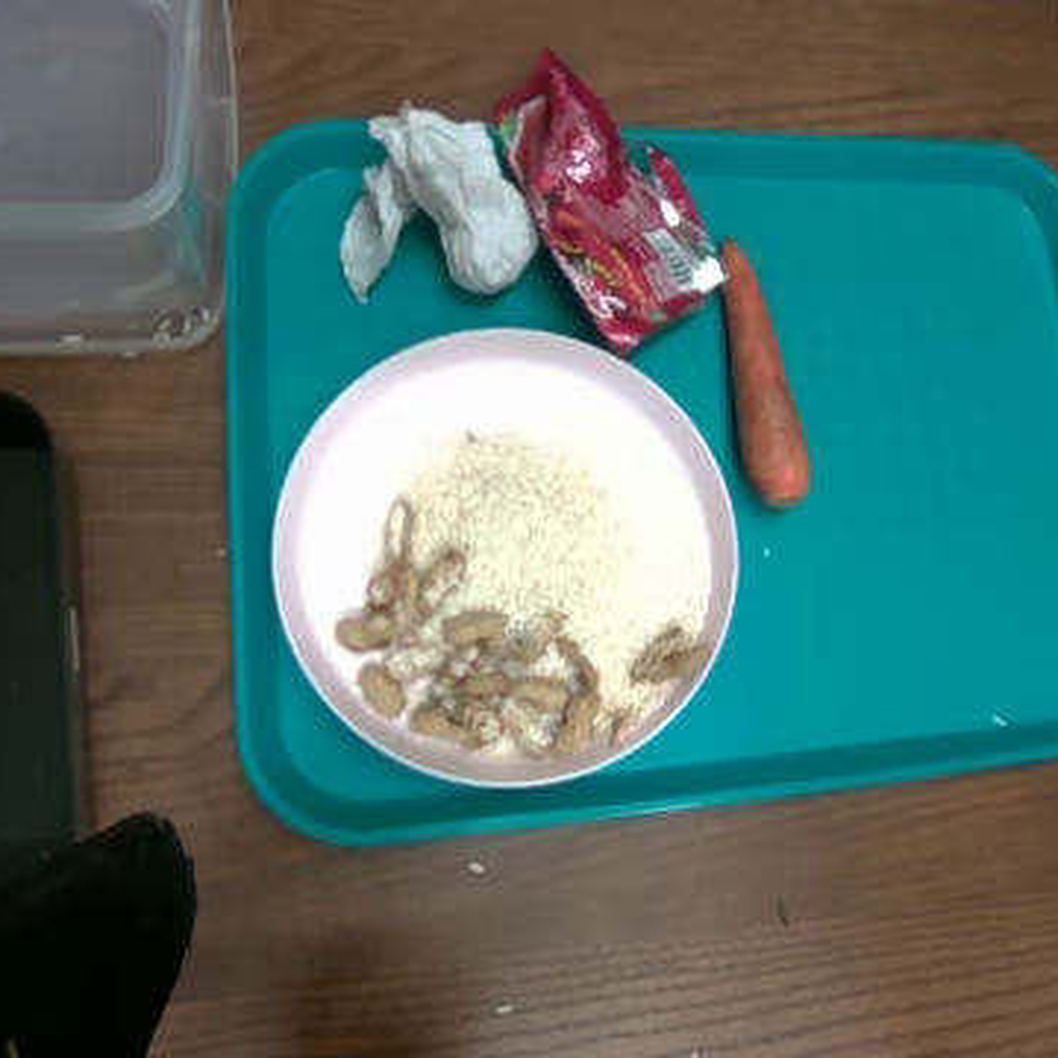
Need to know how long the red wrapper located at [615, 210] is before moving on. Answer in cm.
12.0 cm
